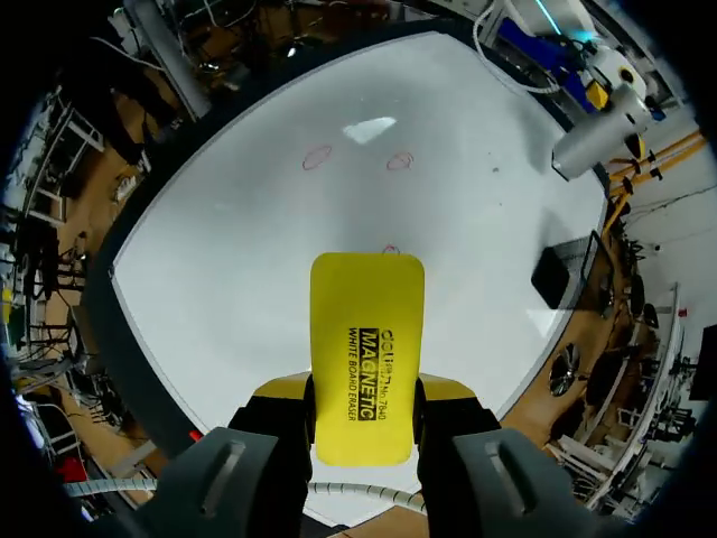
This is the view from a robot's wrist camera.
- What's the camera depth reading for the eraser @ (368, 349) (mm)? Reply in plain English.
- Its depth is about 87 millimeters.
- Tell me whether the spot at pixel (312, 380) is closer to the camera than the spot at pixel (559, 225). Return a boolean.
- true
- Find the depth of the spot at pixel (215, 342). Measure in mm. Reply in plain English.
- Maybe 236 millimeters.
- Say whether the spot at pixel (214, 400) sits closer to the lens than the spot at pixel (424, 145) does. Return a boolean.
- true
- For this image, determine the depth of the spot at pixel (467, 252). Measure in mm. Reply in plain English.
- 268 millimeters, roughly.
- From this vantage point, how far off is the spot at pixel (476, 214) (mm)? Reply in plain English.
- The camera is 275 millimeters from the spot at pixel (476, 214).
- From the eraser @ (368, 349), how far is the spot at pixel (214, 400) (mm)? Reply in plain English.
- Around 274 millimeters, point to point.
